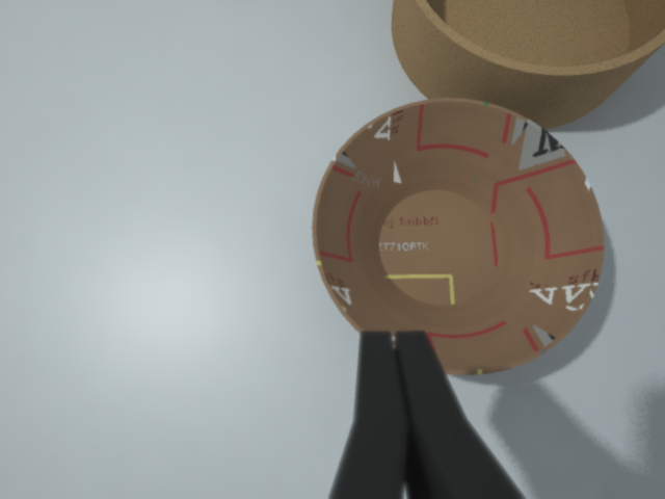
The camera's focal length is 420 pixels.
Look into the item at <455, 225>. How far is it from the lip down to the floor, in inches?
1.2 inches.
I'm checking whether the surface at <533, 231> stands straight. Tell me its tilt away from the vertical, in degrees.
41 degrees.
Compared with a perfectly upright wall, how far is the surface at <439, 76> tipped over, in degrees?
1 degree.
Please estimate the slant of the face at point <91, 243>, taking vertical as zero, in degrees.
90 degrees.
